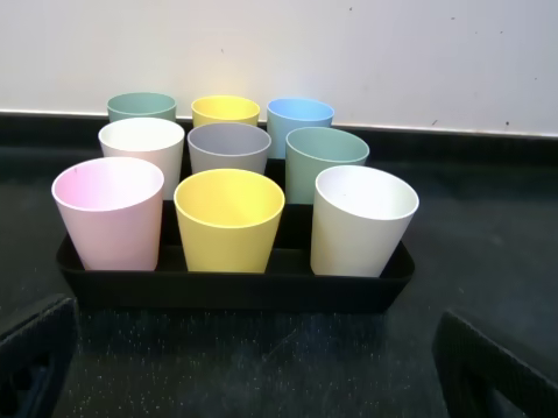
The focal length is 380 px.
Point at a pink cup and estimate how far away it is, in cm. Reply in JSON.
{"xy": [110, 215], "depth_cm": 23.6}
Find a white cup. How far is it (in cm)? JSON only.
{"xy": [361, 220], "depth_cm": 24.4}
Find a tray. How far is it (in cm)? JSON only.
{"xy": [232, 288], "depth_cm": 26.3}
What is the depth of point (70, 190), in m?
0.260
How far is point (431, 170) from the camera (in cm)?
49.8
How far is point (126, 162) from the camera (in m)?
0.283
